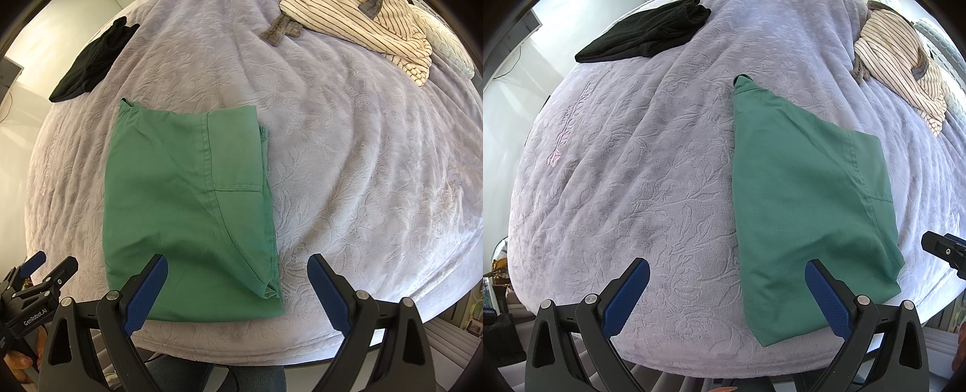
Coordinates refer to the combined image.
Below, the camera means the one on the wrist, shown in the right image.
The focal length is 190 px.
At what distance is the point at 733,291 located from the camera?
0.22m

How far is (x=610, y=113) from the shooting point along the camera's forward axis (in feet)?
1.01

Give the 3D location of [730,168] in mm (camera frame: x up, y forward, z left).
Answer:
(52, 273, -9)

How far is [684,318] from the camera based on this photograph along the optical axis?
213mm

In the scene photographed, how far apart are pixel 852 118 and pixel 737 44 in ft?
1.08

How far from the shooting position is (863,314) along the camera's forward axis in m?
0.05

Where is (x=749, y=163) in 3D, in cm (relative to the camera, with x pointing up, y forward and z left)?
(5.1, 23.2, -3.3)

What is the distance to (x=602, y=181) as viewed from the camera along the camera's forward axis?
273 millimetres

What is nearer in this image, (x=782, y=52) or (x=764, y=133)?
(x=764, y=133)

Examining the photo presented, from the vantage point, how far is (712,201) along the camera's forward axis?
0.851ft

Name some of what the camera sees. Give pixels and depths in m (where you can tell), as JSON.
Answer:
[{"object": "black garment", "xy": [646, 28]}, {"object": "striped garment", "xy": [904, 63]}, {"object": "lilac bedspread", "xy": [628, 181], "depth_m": 0.270}, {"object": "green garment", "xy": [803, 204], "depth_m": 0.219}]

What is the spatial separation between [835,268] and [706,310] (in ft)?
0.58

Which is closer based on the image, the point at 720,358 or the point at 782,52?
the point at 720,358

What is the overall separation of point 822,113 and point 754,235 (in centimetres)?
28.2

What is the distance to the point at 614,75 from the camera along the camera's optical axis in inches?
13.99

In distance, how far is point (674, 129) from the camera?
29.3 centimetres

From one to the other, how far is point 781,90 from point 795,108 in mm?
96
